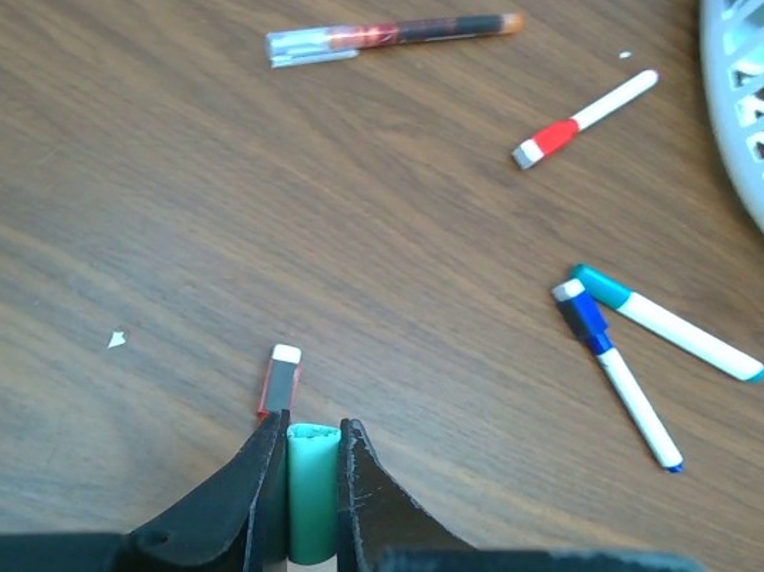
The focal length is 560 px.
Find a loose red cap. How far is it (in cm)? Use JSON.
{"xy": [284, 381], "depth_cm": 23.3}
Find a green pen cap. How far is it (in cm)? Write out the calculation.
Pixel: (310, 489)
Edge pixels: (314, 424), (314, 564)
Size in pixels = 564 − 424 = 140 px
Real size ≈ 3.1 cm
Distance from the camera = focal length × real size ÷ size in pixels = 560 × 3.1 ÷ 140 = 12.4 cm
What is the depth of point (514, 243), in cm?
28.4
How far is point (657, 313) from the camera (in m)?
0.286
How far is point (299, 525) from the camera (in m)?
0.118
